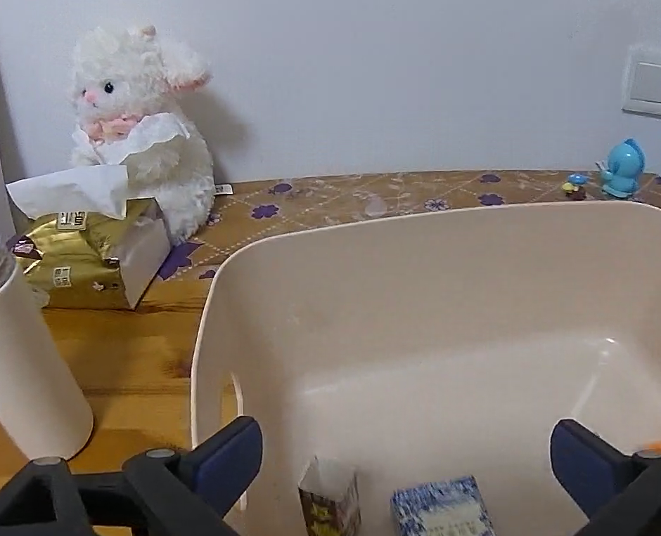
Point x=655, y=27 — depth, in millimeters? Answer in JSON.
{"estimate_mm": 501}

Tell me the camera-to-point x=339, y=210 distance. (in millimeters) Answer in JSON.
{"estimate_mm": 556}

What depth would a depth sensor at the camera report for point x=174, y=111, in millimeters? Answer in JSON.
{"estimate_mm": 507}

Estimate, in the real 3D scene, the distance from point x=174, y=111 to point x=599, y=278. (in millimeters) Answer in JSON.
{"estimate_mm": 426}

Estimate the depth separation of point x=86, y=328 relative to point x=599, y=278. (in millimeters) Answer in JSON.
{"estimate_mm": 92}

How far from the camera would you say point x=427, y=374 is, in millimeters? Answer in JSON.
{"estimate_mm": 349}

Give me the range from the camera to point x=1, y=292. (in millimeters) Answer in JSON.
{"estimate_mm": 247}

